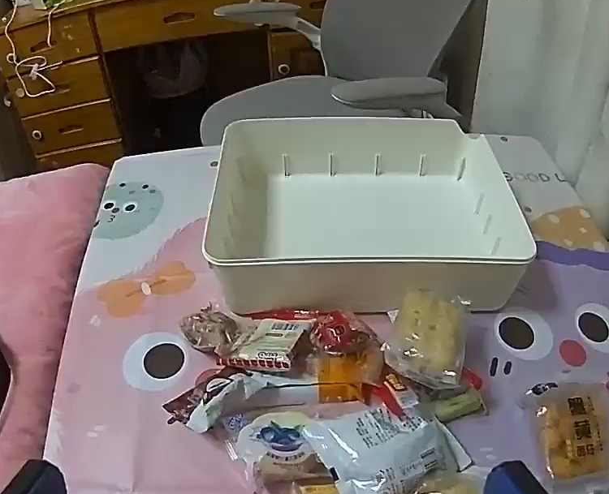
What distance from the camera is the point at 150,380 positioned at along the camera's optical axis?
447mm

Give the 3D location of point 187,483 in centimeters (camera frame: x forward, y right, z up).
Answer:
(37.5, -9.7, -19.5)

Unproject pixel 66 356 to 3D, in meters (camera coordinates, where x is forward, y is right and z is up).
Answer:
(0.468, -0.246, -0.108)

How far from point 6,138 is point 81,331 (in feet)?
4.257

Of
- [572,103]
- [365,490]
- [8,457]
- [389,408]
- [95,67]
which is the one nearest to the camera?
[365,490]

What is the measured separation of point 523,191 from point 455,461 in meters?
0.409

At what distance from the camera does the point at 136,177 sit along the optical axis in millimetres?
680

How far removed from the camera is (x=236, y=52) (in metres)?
1.742

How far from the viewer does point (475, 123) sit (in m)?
0.913

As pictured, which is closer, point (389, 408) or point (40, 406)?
point (389, 408)

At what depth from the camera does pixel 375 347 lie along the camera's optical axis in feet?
1.448

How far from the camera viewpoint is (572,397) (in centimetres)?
37.4

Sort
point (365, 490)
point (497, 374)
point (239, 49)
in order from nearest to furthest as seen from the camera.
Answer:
point (365, 490) → point (497, 374) → point (239, 49)

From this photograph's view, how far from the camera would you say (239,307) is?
0.488 meters

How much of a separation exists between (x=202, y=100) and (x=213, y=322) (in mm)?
1544

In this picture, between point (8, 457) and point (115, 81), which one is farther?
point (115, 81)

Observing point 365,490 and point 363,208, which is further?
point 363,208

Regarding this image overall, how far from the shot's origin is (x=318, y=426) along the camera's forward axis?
366 millimetres

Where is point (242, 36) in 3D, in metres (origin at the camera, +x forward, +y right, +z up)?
(1.583, -0.196, 0.721)

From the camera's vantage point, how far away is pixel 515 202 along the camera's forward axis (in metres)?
0.488

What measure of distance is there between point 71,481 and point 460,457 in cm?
34.2

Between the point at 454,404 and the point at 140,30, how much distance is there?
1.308m

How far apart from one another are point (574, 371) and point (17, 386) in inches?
26.79
